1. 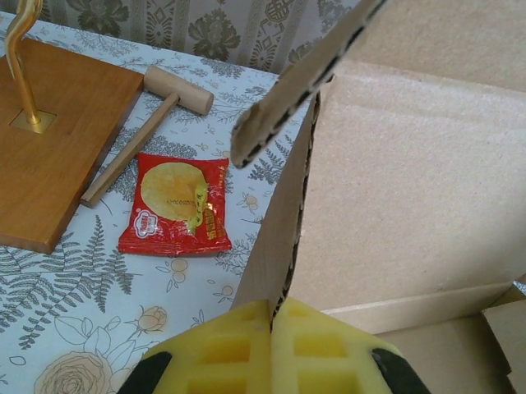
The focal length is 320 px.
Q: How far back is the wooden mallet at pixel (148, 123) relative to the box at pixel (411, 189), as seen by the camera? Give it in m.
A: 0.176 meters
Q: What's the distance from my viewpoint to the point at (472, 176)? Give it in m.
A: 0.141 meters
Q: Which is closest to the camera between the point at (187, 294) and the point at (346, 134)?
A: The point at (346, 134)
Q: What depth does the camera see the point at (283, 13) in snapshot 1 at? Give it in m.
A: 0.410 meters
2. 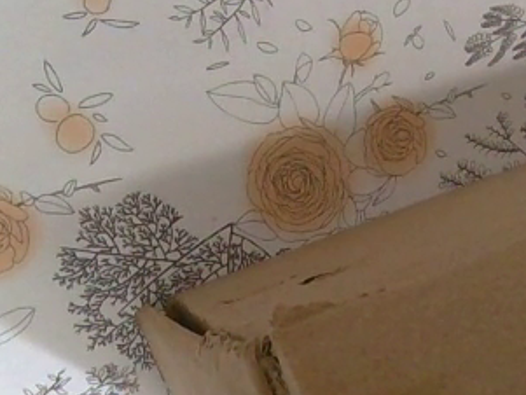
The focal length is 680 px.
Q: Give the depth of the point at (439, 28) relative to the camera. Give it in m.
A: 0.263 meters
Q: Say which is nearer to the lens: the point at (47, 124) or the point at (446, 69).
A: The point at (47, 124)
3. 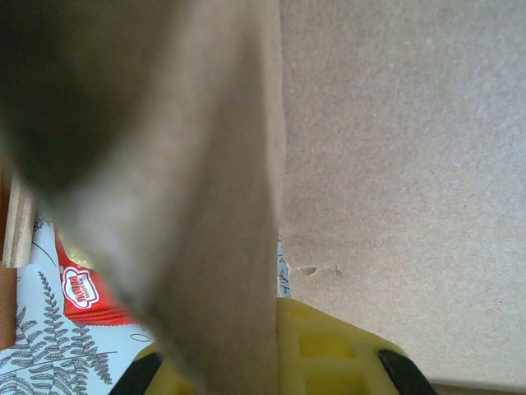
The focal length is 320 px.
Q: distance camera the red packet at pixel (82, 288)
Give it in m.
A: 0.151 meters
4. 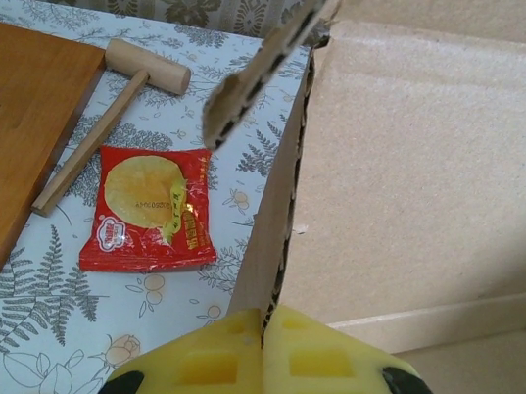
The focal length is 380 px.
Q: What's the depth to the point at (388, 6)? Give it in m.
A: 0.083 meters
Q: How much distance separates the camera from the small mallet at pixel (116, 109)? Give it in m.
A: 0.301 meters
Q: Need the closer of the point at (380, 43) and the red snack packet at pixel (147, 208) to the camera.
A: The point at (380, 43)
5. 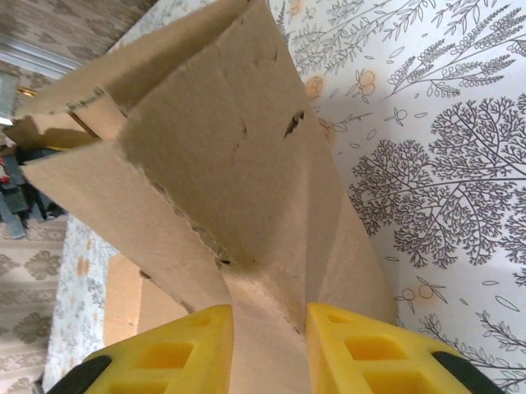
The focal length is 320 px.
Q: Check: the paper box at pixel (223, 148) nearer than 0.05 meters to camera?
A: Nope
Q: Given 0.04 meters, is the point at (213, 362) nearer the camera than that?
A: Nope
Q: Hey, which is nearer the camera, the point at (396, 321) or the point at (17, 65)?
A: The point at (396, 321)
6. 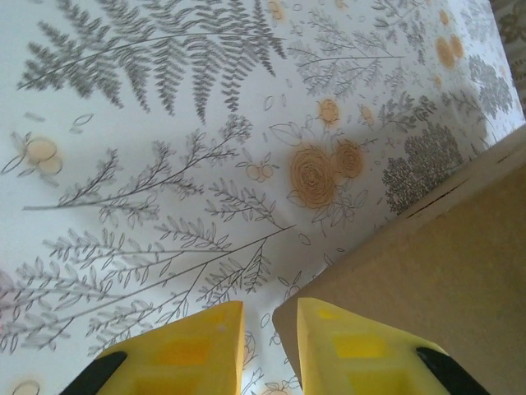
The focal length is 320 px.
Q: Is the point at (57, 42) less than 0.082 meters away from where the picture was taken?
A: Nope
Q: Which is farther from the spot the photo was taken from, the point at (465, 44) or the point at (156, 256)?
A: The point at (465, 44)
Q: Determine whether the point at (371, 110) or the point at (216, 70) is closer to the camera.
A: The point at (216, 70)
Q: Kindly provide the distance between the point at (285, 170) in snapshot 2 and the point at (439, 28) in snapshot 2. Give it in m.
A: 0.082 meters
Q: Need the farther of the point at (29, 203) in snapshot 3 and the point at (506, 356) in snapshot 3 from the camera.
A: The point at (29, 203) in snapshot 3
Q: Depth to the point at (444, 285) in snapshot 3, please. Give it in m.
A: 0.128 meters
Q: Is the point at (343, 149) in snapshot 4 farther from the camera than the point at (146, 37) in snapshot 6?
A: Nope
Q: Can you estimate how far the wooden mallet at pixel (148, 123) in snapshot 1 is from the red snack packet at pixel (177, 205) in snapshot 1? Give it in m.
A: 0.098 meters
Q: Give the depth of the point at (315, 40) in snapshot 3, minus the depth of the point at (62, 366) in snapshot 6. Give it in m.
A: 0.022 meters
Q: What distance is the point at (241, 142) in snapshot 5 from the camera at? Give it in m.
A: 0.082 meters
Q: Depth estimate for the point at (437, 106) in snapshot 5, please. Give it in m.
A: 0.169 meters
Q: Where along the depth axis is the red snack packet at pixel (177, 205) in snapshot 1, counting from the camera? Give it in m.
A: 0.265 meters
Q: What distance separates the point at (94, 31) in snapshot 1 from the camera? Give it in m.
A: 0.406 meters
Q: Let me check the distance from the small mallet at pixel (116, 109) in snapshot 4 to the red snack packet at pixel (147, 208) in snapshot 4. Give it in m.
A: 0.097 meters
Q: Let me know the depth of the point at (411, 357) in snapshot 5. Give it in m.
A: 0.061 meters
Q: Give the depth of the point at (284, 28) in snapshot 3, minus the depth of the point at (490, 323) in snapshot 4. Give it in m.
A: -0.125 meters
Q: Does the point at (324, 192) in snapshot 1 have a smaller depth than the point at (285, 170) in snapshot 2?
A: Yep
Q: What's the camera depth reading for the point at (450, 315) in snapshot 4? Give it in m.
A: 0.245 meters
